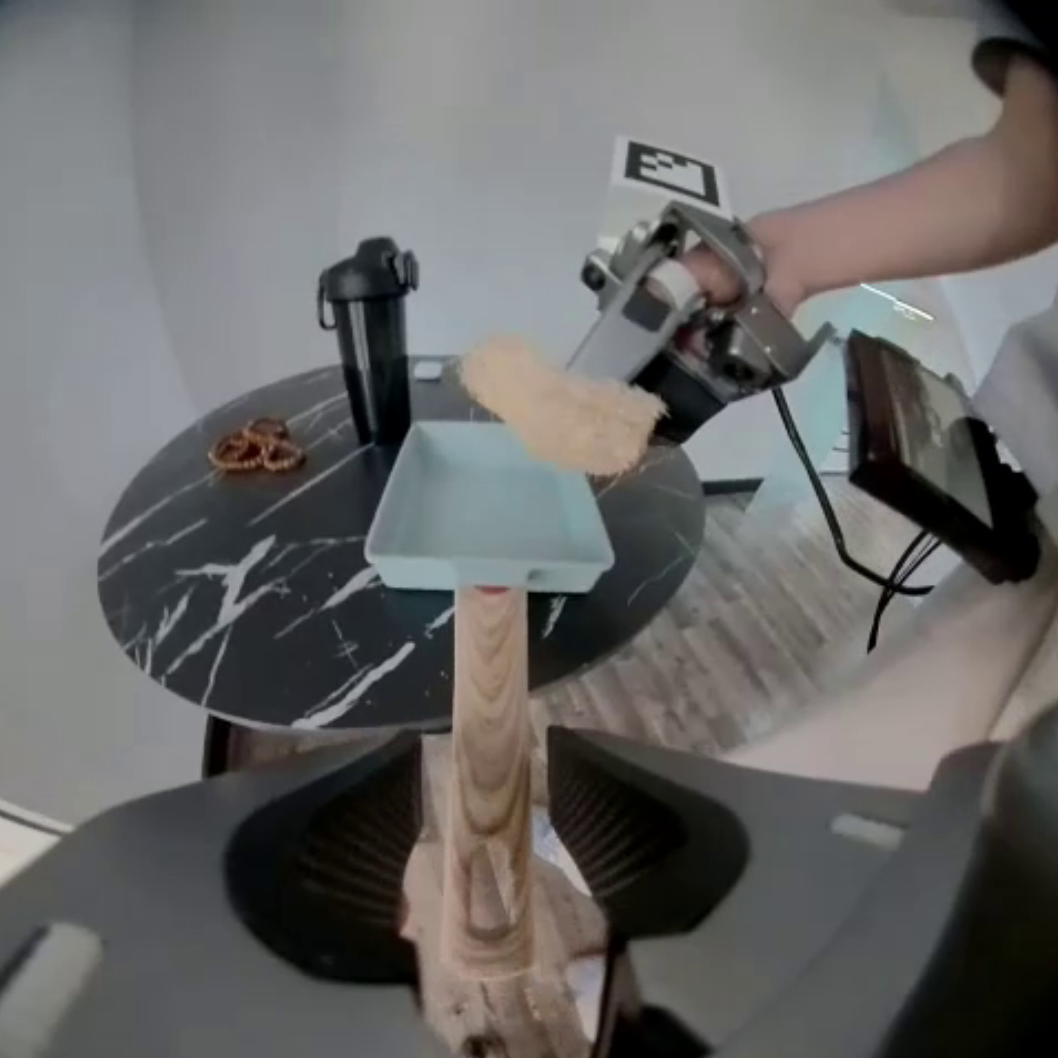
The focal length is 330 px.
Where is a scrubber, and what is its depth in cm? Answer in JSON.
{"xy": [555, 407], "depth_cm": 13.0}
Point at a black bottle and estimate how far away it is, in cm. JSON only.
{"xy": [373, 333], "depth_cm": 29.3}
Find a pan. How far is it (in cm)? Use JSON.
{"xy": [489, 500], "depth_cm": 30.2}
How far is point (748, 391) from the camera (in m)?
0.154
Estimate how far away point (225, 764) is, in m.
0.660
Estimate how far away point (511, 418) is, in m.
0.142
